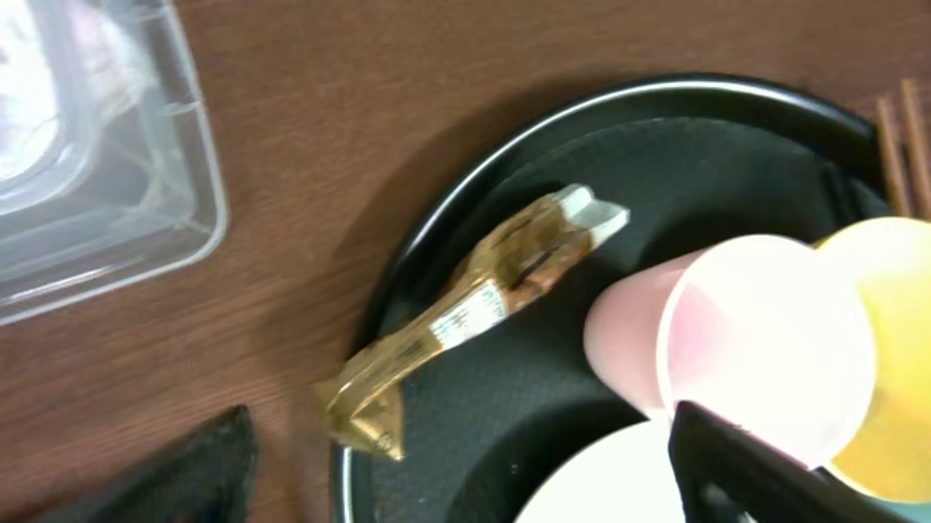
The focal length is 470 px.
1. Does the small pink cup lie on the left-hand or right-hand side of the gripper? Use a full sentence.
To bring the tool in line with the small pink cup, nudge it right.
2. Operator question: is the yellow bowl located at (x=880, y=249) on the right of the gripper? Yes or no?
Yes
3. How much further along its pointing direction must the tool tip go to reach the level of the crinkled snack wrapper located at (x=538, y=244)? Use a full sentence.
Only counting the approach direction, the crinkled snack wrapper is forward of the fingertip plane by 11 cm.
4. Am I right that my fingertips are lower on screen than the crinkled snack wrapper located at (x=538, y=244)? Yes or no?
Yes.
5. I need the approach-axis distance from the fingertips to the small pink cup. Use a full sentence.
Measured along the approach axis, the fingertips are short of the small pink cup by 9 cm.
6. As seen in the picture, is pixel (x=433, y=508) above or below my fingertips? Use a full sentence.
Pixel (x=433, y=508) appears below the fingertips in the picture.
